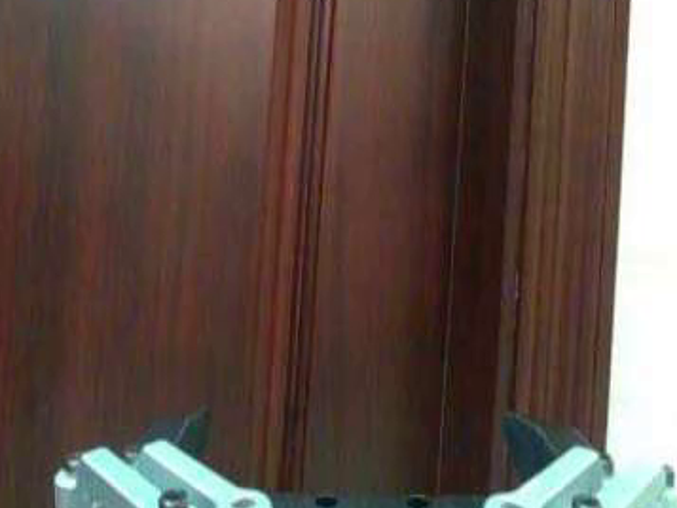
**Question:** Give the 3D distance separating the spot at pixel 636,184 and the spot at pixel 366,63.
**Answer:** About 220 millimeters.

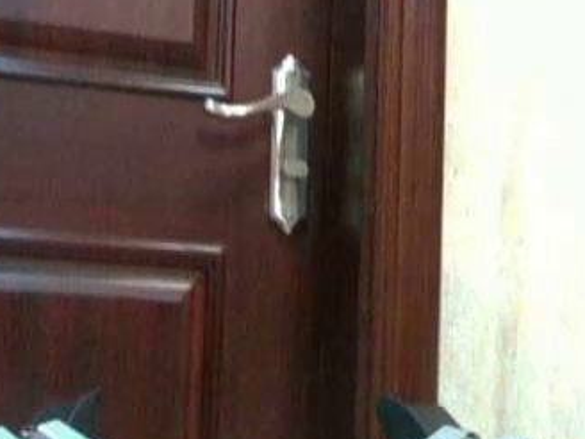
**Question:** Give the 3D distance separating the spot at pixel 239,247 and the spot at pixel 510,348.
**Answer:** About 287 millimeters.

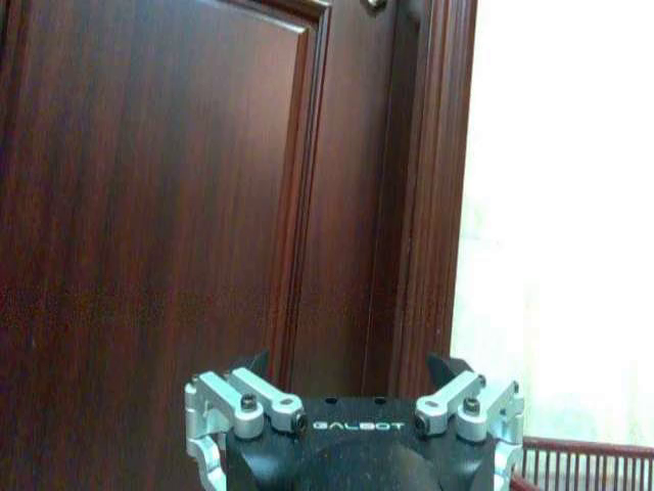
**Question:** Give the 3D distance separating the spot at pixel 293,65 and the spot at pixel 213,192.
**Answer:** About 198 millimeters.

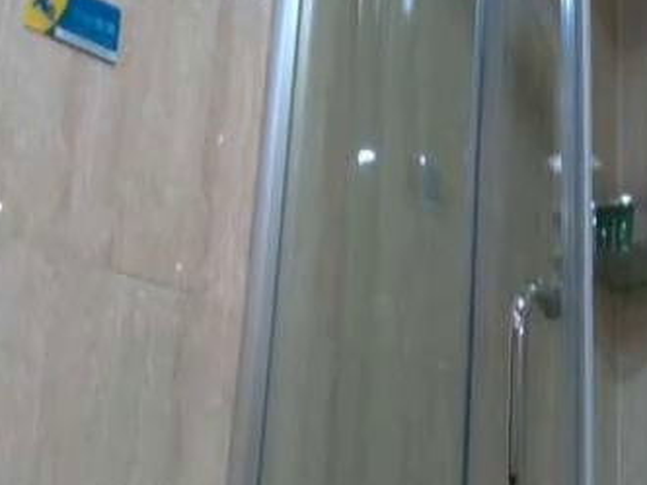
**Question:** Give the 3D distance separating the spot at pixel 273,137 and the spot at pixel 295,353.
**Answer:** About 237 millimeters.

